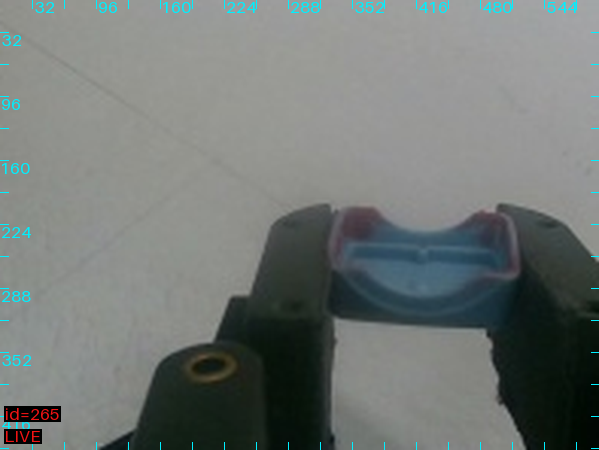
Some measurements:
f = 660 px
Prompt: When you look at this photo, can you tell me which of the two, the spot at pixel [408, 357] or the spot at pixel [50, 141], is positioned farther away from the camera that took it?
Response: Of the spot at pixel [408, 357] and the spot at pixel [50, 141], the one with the larger depth is the spot at pixel [50, 141].

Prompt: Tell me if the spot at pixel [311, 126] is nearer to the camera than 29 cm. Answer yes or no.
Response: Yes.

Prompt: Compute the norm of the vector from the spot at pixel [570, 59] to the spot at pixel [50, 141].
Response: The Euclidean distance from the spot at pixel [570, 59] to the spot at pixel [50, 141] measures 17.1 cm.

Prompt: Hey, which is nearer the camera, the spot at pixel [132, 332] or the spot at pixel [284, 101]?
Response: Checking the spot at pixel [132, 332] against the spot at pixel [284, 101], the one with less depth is the spot at pixel [132, 332].

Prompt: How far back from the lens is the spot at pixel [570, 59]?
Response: Along the camera's viewing axis, the spot at pixel [570, 59] is 22.5 cm out.

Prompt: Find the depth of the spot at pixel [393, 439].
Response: Looking through the camera, the spot at pixel [393, 439] is about 13.3 cm away.

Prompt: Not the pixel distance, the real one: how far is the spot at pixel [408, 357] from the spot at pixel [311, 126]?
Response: The segment joining the spot at pixel [408, 357] and the spot at pixel [311, 126] has a length of 7.7 cm.

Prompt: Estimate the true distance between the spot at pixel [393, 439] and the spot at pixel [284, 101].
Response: The 3D distance between the spot at pixel [393, 439] and the spot at pixel [284, 101] comes to 10.6 cm.

